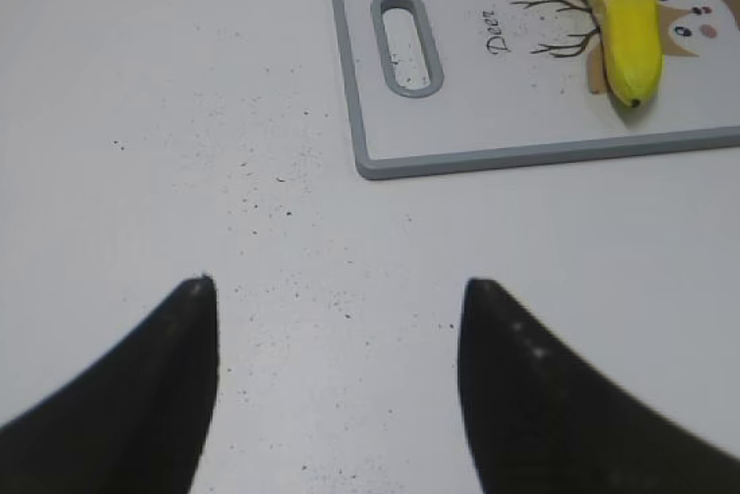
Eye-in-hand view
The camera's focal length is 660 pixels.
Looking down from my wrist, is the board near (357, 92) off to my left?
No
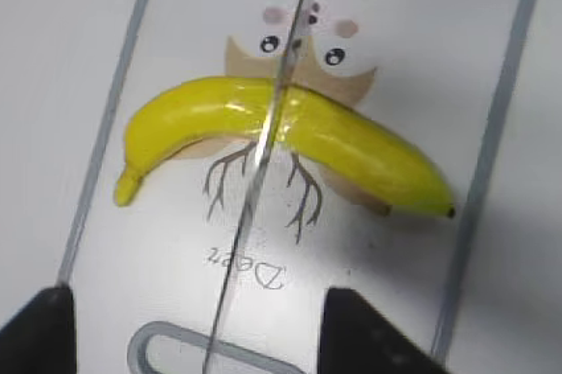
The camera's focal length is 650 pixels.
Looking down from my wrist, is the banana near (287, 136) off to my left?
No
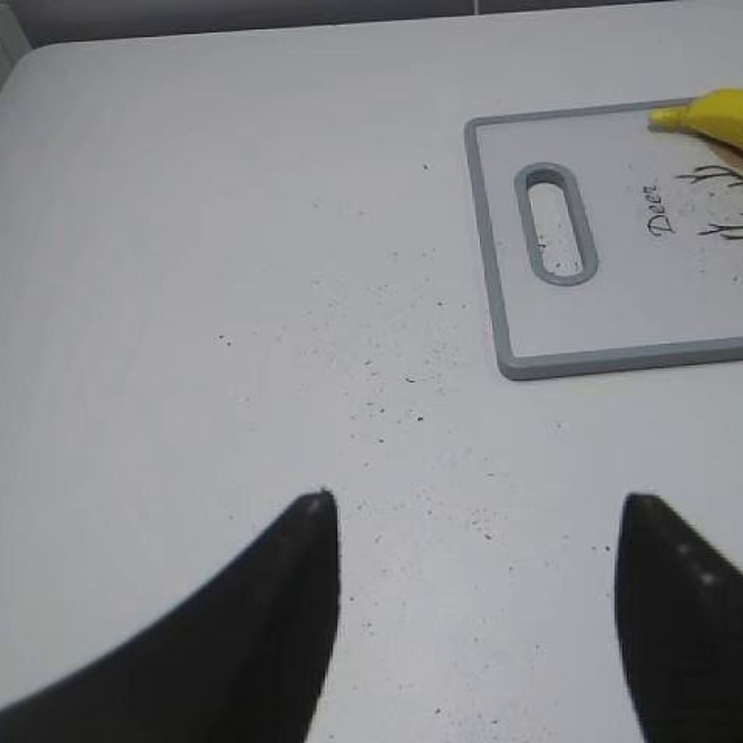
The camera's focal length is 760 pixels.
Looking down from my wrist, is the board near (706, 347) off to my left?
No
